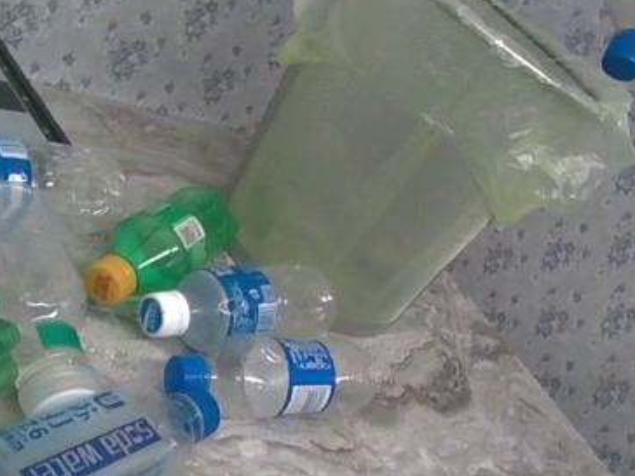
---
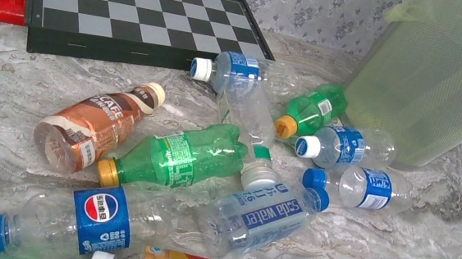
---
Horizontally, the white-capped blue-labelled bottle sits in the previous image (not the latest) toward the left.
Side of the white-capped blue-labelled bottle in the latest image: right.
